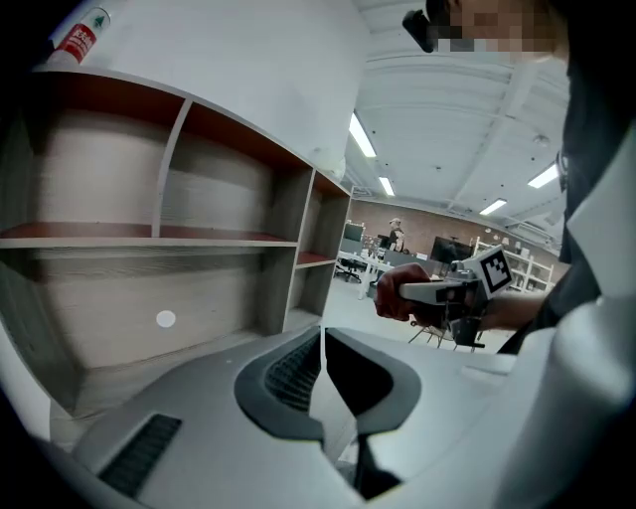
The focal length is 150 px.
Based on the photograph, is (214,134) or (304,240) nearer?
(214,134)

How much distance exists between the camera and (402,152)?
7.263ft

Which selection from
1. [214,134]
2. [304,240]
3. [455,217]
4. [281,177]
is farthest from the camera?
[455,217]

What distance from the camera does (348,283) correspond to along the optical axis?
3.234 metres

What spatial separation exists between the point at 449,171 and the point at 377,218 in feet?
7.902

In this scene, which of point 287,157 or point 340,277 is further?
point 340,277

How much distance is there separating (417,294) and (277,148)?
1.283 ft

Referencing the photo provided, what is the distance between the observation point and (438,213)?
11.643ft

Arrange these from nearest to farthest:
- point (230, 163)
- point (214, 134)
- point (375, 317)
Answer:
point (214, 134) → point (230, 163) → point (375, 317)

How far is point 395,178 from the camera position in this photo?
335.4 centimetres

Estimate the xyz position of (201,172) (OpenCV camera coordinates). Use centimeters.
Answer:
(-26.8, -18.6, 26.4)

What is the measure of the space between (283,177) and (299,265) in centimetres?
27.6

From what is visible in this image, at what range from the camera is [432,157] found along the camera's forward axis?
2.012 metres

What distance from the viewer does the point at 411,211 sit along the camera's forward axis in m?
3.914

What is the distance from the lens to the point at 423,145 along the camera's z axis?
1.810m

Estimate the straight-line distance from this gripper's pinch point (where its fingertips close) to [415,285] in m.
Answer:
0.169

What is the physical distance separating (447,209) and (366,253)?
3265 millimetres

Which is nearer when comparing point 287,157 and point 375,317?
point 287,157

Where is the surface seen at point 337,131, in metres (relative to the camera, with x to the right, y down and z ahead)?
(0.087, -0.584, 0.596)

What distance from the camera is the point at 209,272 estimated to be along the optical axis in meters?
0.343

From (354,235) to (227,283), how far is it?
2.412m

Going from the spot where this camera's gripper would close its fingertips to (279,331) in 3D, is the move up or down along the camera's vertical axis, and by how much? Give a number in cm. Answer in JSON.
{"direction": "down", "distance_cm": 20.2}

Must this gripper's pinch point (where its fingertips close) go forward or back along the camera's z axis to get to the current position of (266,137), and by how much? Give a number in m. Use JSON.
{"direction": "forward", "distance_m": 0.131}

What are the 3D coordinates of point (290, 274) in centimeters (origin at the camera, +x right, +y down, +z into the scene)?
(-8.0, 5.9, 41.7)

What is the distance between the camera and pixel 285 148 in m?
0.281

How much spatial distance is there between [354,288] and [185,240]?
3031 millimetres

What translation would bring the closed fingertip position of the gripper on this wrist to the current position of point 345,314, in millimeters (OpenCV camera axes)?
(349, 774, 1832)
